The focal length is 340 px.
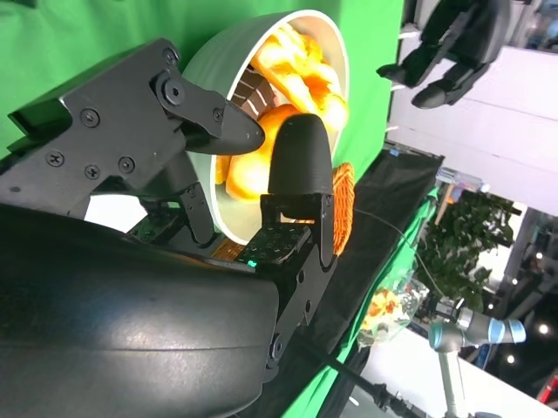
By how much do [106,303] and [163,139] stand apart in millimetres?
56

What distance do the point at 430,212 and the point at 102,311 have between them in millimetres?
1288

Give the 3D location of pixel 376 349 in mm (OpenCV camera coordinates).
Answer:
(513, 793, 1886)

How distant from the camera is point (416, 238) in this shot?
46.57 inches

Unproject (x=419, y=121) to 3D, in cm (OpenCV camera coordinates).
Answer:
(104.9, -67.6, 261.2)

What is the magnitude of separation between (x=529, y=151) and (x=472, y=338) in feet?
5.732

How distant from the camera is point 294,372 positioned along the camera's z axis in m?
0.872

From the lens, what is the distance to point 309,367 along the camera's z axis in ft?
2.875

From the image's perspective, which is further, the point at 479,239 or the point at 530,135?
the point at 479,239

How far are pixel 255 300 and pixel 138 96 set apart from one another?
2.65 inches

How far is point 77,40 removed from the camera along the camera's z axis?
20.4cm

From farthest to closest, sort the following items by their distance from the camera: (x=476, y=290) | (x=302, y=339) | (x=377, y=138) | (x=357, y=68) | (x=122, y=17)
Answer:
(x=476, y=290) → (x=302, y=339) → (x=377, y=138) → (x=357, y=68) → (x=122, y=17)

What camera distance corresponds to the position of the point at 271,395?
83.7 centimetres

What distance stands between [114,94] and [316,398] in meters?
0.989

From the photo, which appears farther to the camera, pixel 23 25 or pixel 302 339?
pixel 302 339

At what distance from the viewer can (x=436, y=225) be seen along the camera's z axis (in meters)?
4.347

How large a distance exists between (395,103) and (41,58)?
274.0cm

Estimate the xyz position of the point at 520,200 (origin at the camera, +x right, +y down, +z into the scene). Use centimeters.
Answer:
(179.1, -5.9, 254.5)

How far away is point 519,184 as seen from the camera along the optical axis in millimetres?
2460

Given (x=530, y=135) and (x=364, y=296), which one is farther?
(x=530, y=135)

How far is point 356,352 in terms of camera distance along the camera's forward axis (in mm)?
1109

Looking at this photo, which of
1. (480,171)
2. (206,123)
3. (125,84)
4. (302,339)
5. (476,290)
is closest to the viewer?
(125,84)

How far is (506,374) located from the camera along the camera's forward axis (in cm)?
486.8
